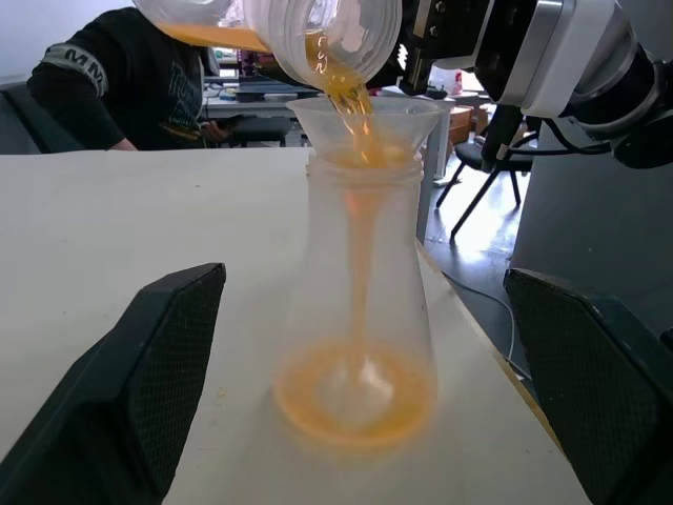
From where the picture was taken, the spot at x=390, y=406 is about 8.0 inches away.
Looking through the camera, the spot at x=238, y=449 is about 7.1 inches away.
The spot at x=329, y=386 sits 8.4 inches from the camera.
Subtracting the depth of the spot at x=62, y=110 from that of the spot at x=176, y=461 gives -30.0 inches.
